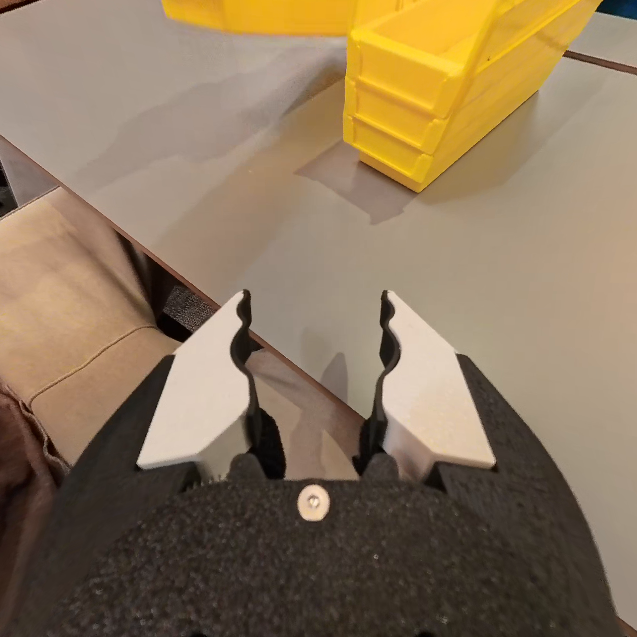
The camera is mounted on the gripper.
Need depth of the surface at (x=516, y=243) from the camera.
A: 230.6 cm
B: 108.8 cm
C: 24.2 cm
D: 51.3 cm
C
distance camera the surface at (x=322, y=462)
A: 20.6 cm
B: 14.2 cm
A
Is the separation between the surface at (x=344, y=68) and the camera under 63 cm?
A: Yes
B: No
A
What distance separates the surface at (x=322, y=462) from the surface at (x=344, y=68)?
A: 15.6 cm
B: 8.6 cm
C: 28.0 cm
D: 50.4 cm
D
